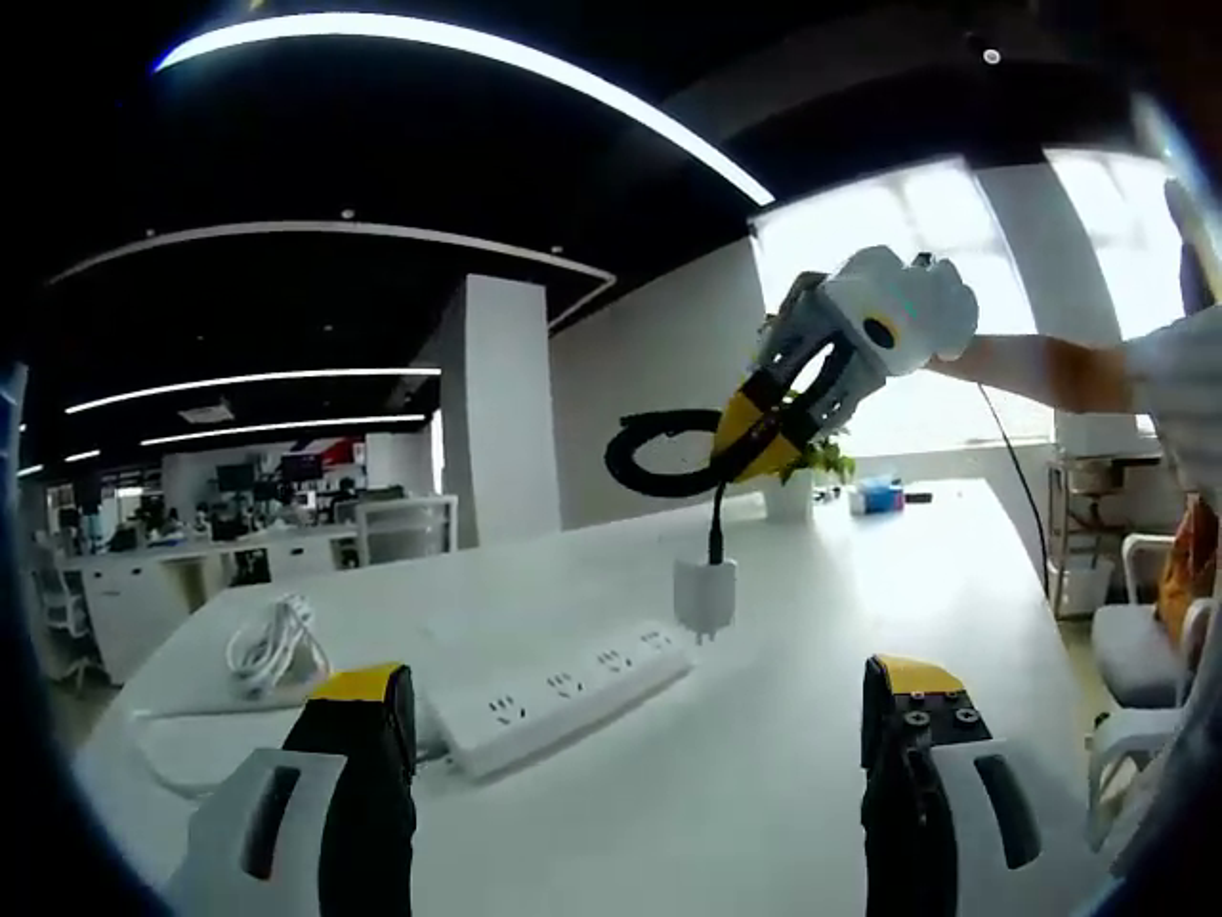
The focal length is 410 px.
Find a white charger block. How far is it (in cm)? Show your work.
Pixel: (707, 587)
Edge pixels: (674, 601), (734, 601)
Apparent size = 734 - 674 = 60 px
Actual size ~ 3.9 cm
Distance from the camera = focal length * actual size / apparent size = 410 * 3.9 / 60 = 26.6 cm
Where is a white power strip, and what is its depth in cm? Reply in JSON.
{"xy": [503, 721], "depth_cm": 19.7}
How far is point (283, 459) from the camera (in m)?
3.63
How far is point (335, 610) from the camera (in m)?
0.46
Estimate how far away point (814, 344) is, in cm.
23.7
